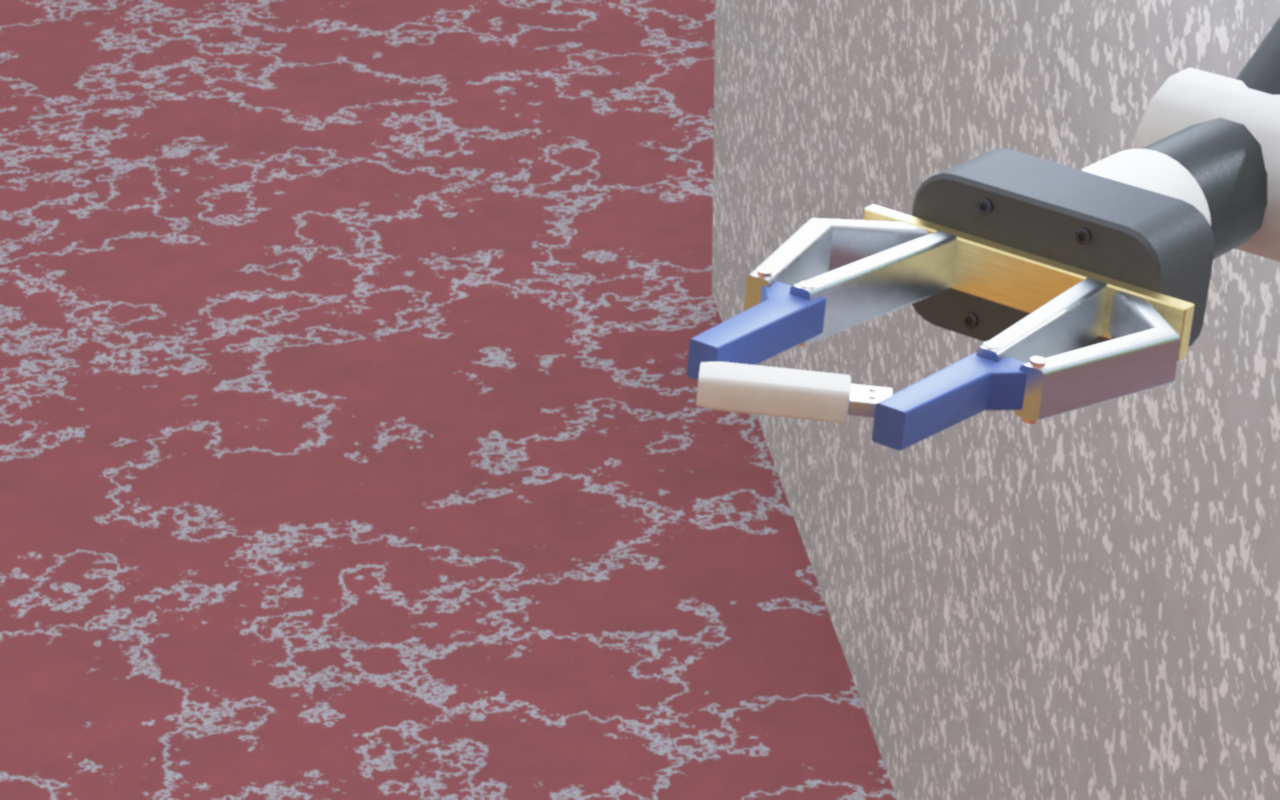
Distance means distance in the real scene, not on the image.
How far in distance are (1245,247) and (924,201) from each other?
0.143 metres

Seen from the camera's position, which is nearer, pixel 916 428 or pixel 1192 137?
pixel 916 428

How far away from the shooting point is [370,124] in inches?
145.06

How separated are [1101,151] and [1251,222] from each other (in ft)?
2.156

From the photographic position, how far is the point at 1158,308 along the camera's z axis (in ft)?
3.498

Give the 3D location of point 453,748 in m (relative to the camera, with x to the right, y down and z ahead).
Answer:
(-0.131, 0.245, 2.551)

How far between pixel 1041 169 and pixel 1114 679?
30.73 inches

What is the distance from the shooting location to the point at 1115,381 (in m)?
1.030

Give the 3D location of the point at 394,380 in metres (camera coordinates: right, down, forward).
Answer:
(-0.211, -0.017, 3.116)

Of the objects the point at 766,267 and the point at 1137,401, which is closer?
the point at 766,267

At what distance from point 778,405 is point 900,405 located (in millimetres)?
34

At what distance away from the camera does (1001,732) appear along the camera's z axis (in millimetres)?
2138

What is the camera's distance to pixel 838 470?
2659 millimetres

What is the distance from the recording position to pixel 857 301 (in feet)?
3.505

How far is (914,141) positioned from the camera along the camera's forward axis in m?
2.309

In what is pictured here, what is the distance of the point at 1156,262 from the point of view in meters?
1.070

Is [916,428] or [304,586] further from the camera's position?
[304,586]
